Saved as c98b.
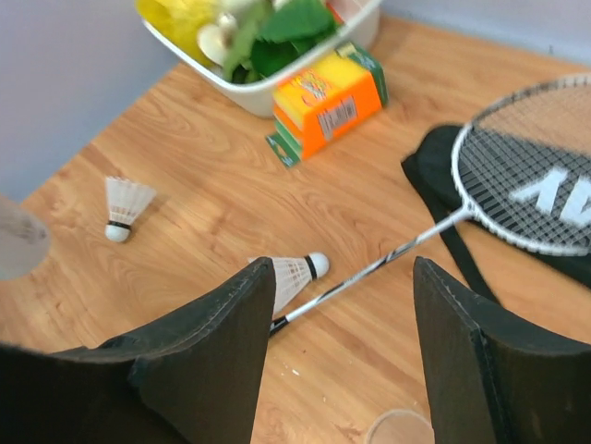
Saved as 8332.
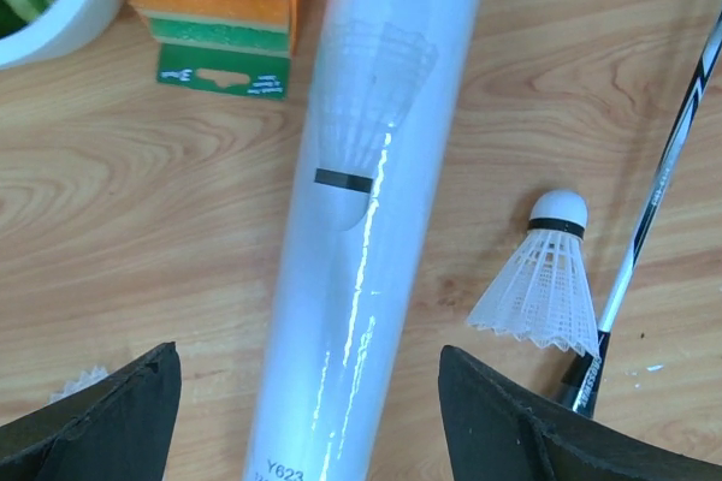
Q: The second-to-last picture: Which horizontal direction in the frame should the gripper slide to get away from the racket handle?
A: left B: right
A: A: left
